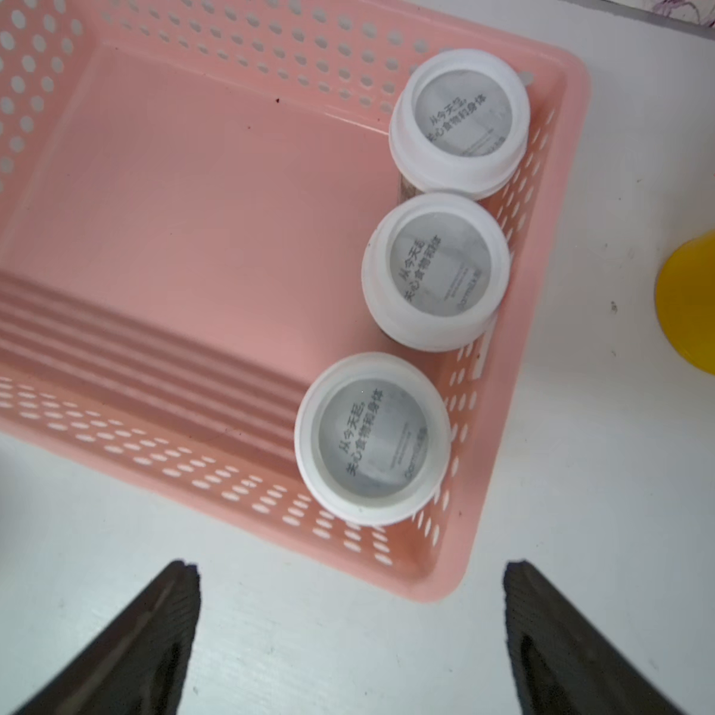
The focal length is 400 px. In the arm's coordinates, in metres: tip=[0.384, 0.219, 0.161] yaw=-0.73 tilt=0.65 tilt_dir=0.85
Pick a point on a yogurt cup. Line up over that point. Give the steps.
Yogurt cup: pixel (372, 420)
Where the gripper would land: (344, 519)
Gap right in the image: about 0.013 m
Gap up in the image: about 0.040 m
Image right, in the arm's axes = (cos(yaw), sin(yaw)) = (cos(-0.73), sin(-0.73)) = (0.745, -0.667)
Image up, in the arm's axes = (-sin(yaw), cos(yaw)) = (0.667, 0.745)
Move = gap right * image right + gap up * image up = 0.013 * (0.745, -0.667) + 0.040 * (0.667, 0.745) = (0.036, 0.021) m
Goal = tip + move = (0.384, 0.219) + (0.036, 0.021) = (0.420, 0.240) m
Length of the move = sqrt(0.036^2 + 0.021^2) = 0.042 m
Lined up already (within 0.02 m)? 0.042 >= 0.02, so no
